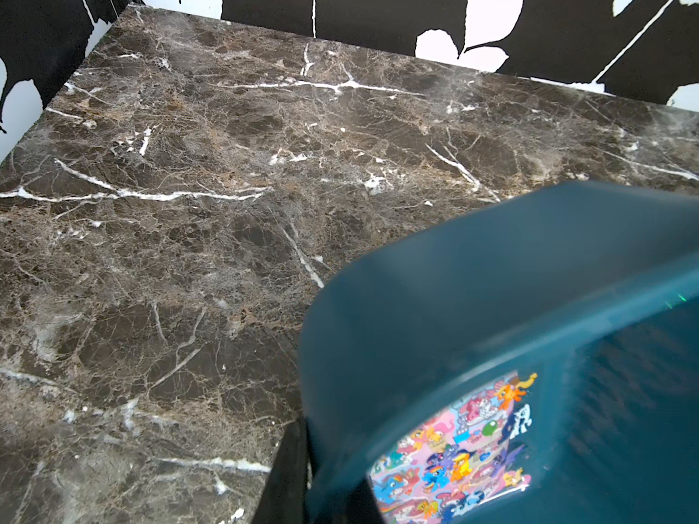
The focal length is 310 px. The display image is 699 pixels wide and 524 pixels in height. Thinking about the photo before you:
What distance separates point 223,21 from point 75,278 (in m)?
0.404

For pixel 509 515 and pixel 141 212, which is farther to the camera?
pixel 141 212

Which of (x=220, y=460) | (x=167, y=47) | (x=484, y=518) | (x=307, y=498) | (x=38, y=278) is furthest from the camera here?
(x=167, y=47)

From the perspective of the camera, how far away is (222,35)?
0.426 m

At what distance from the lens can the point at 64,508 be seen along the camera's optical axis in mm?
186

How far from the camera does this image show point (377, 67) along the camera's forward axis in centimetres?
44.7

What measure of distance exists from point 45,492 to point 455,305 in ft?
0.952

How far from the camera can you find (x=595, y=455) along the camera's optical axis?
181 millimetres

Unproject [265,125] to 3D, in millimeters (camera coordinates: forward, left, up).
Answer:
(365, 104, 155)

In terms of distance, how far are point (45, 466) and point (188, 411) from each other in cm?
9.7

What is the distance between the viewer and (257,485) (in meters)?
0.215

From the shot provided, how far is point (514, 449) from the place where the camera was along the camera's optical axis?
0.180m

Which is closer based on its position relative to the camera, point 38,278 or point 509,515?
point 509,515

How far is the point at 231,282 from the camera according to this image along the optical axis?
0.899 ft

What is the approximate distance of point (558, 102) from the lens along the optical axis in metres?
0.475

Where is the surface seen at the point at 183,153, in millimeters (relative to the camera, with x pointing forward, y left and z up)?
(326, 187, 114)

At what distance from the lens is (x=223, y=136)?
0.346 meters

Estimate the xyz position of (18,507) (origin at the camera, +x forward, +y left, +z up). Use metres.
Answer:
(0.180, 0.219, -0.153)

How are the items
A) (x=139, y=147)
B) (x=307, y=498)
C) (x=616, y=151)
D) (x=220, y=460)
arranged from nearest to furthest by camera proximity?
1. (x=307, y=498)
2. (x=220, y=460)
3. (x=139, y=147)
4. (x=616, y=151)

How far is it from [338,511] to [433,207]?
0.323m

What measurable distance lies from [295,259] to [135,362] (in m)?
0.156

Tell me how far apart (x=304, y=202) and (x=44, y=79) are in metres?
0.362

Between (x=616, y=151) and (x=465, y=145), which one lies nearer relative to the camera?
(x=465, y=145)
